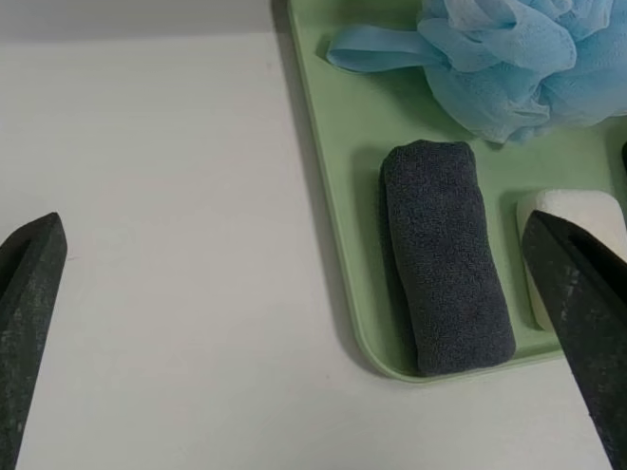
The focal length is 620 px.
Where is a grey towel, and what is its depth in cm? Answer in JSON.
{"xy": [427, 171], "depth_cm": 33.4}
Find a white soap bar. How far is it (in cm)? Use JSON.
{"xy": [588, 207], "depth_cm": 36.7}
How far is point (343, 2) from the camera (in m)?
0.397
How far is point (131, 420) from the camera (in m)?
0.309
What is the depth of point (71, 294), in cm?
31.7
